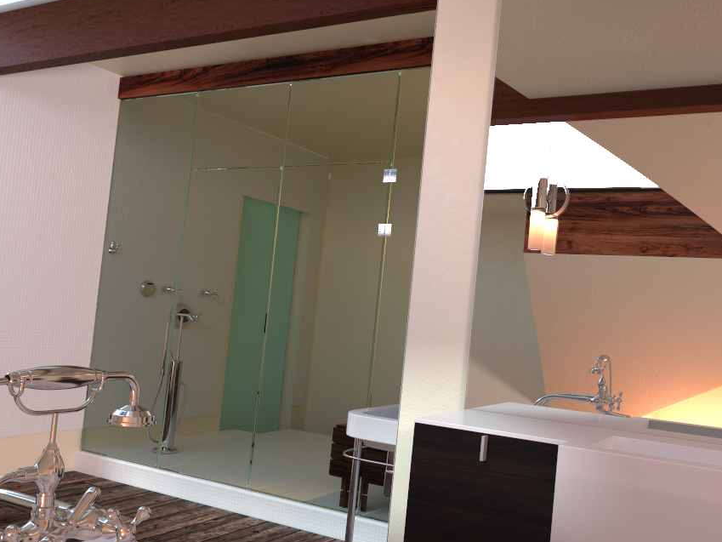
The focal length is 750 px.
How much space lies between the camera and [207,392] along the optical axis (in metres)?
4.25

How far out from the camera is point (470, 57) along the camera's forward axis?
2484 mm

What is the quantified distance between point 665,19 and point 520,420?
1.22 meters

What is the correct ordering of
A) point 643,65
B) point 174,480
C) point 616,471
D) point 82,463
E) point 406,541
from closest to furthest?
point 616,471 < point 406,541 < point 643,65 < point 174,480 < point 82,463

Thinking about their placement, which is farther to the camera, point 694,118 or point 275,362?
point 275,362

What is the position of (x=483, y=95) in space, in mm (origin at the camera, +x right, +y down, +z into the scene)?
(395, -564, 2438)

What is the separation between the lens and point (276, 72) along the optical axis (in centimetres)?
424

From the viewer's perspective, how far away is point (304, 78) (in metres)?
4.15

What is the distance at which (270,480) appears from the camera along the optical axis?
3987mm

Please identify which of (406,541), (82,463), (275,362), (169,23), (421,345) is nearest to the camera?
(406,541)

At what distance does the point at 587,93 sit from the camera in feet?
7.38

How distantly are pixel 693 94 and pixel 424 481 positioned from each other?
51.1 inches

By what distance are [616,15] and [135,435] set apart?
3.55 m

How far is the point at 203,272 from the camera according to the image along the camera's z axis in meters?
4.35

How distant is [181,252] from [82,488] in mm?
1464

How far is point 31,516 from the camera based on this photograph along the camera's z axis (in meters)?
0.98

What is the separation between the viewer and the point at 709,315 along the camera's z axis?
2.00 m

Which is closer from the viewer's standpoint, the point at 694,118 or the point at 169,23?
the point at 694,118

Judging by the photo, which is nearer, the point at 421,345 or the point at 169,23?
the point at 421,345

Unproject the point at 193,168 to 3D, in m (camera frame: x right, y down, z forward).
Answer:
(-0.99, -0.60, 4.49)

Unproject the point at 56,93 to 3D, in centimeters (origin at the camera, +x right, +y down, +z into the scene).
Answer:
(-180, -105, 451)

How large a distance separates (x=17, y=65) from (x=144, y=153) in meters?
1.04

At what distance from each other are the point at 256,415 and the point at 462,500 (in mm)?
2311
